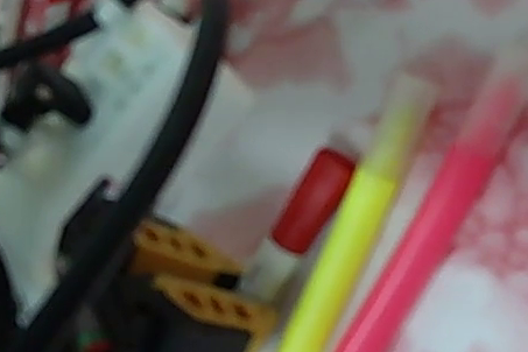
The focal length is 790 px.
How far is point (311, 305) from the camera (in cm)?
26.2
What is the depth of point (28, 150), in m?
0.237
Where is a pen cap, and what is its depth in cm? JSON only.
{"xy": [410, 97], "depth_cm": 25.9}
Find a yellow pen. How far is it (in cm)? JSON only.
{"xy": [322, 304], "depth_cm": 26.2}
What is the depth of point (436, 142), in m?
0.258
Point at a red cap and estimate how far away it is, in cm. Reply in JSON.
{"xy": [322, 184], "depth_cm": 27.1}
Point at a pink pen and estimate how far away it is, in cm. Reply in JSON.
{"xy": [472, 160], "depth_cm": 23.5}
